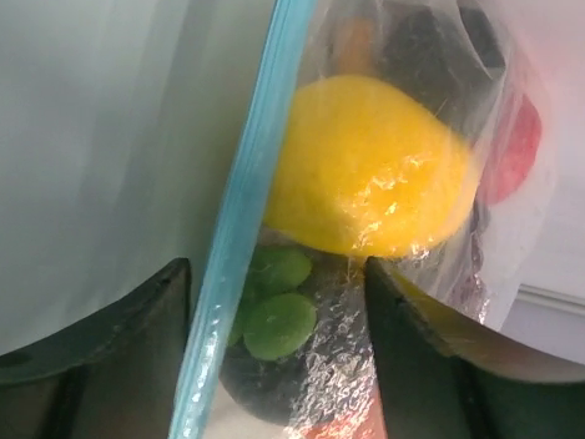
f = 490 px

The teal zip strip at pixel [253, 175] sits 12.5 centimeters from the camera.
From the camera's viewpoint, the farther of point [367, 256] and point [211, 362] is point [367, 256].
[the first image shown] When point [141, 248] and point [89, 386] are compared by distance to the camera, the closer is point [89, 386].
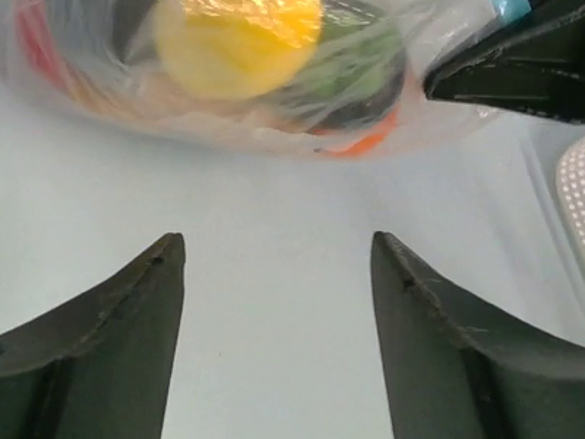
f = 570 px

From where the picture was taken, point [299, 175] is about 43.1 centimeters away.
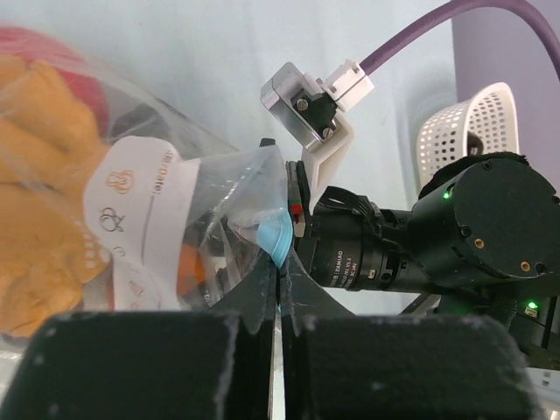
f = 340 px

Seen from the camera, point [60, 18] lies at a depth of 22.7 centimeters.
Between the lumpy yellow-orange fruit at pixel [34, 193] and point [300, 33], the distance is 30.0 centimeters.
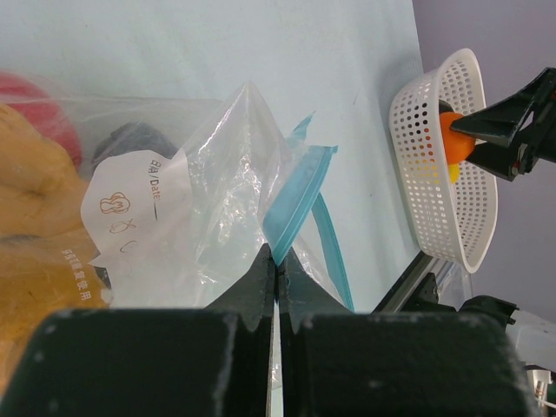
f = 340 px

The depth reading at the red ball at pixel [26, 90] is 21.1 centimeters.
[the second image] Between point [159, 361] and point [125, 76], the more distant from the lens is point [125, 76].
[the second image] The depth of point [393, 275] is 12.6 centimeters.
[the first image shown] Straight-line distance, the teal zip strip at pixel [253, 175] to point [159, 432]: 6.4 centimeters.
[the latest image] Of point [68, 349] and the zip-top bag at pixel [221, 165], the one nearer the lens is point [68, 349].
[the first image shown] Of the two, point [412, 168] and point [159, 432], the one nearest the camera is point [159, 432].
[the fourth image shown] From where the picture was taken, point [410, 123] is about 49.9 centimeters away.
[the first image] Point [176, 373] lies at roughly 12.5 centimeters from the camera.
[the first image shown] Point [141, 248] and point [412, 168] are 9.4 centimeters apart.
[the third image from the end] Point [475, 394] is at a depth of 7.5 centimeters.
